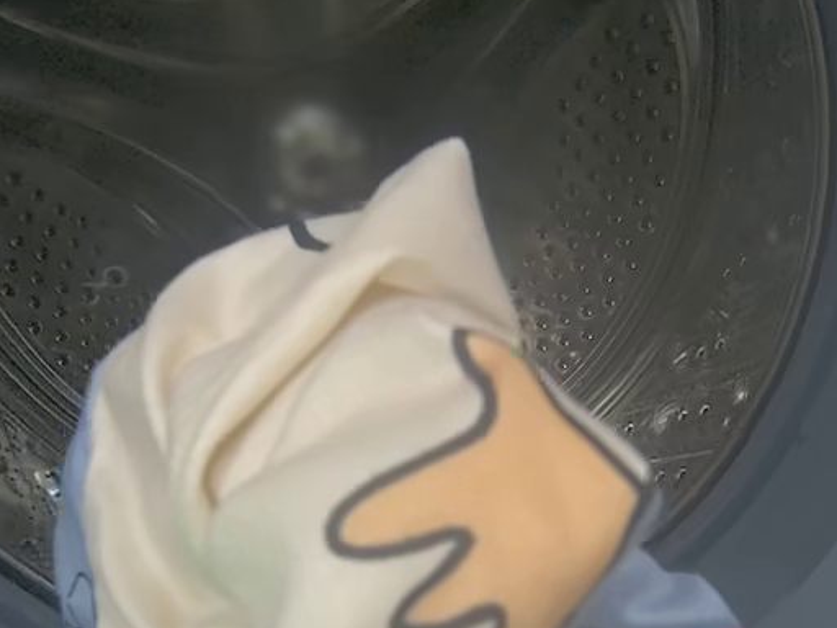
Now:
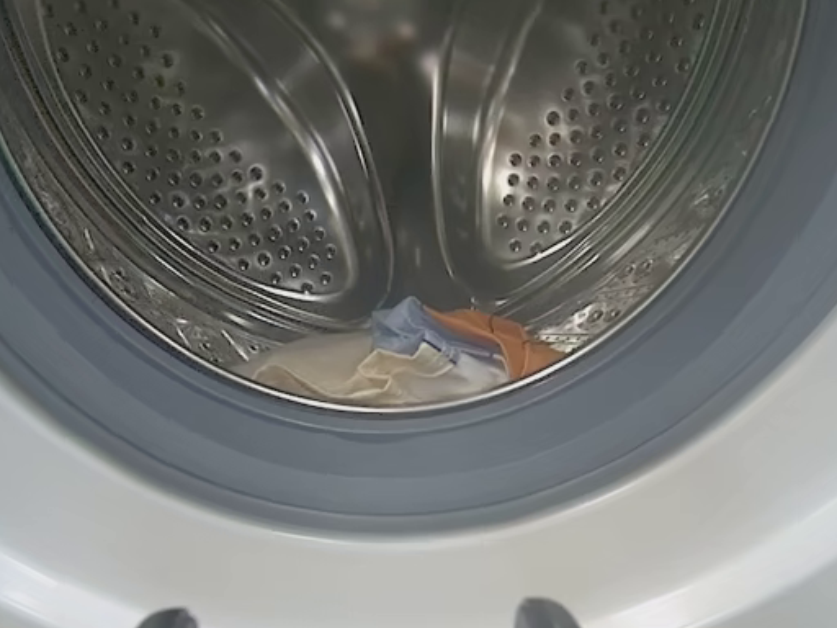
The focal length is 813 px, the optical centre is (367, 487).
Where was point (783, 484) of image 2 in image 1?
out of view
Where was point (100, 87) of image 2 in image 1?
[25, 282]
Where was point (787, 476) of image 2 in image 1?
out of view
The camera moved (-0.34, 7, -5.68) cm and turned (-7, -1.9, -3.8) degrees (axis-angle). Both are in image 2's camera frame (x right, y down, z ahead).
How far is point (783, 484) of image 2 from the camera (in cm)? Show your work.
In image 1: out of view, so can't triangulate
Depth ≈ 32.2 cm
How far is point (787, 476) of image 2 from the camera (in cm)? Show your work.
In image 1: out of view, so can't triangulate
Depth ≈ 31.9 cm
